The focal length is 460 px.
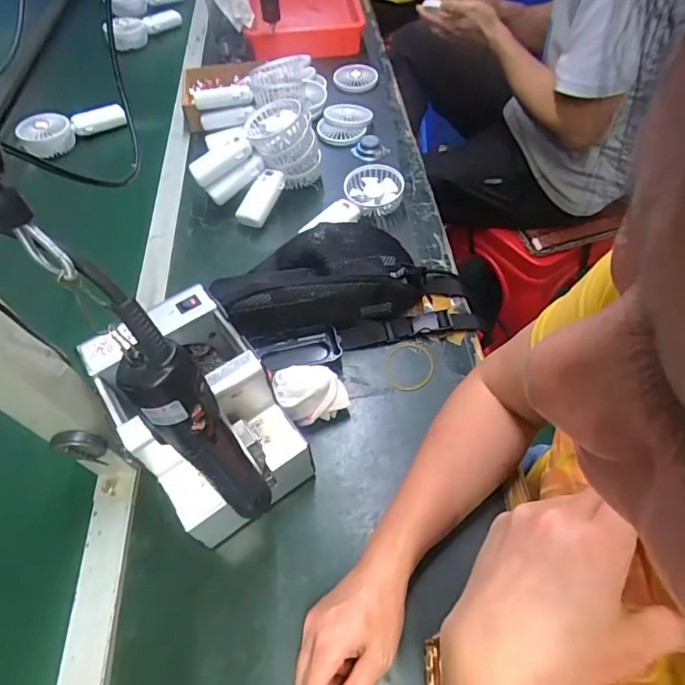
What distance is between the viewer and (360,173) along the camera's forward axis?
69.7 cm

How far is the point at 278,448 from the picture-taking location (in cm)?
44.3

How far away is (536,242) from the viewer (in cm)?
91.3

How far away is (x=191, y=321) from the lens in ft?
1.396

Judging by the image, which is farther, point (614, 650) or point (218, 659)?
point (218, 659)

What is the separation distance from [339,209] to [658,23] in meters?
0.475

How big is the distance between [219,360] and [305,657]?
277 mm

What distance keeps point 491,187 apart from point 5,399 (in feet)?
2.713

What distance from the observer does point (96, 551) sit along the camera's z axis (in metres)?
0.449

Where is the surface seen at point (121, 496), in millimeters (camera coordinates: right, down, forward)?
(-227, 157, 474)

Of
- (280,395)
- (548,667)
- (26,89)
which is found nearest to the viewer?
(548,667)

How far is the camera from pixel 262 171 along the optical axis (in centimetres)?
67.7

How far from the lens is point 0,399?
34.4 centimetres

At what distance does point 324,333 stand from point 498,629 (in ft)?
1.279

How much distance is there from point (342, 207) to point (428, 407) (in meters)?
0.315

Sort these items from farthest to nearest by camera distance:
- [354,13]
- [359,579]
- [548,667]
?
1. [354,13]
2. [359,579]
3. [548,667]

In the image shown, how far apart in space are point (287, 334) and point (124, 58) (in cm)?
82.8

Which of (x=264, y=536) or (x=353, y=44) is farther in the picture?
(x=353, y=44)

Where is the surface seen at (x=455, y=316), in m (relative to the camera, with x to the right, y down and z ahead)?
(0.141, -0.033, 0.581)

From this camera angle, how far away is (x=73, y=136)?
81.8 cm

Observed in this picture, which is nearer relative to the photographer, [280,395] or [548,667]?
[548,667]

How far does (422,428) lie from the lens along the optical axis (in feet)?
1.674

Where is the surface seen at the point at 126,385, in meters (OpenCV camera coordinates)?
(-0.113, 0.023, 0.243)
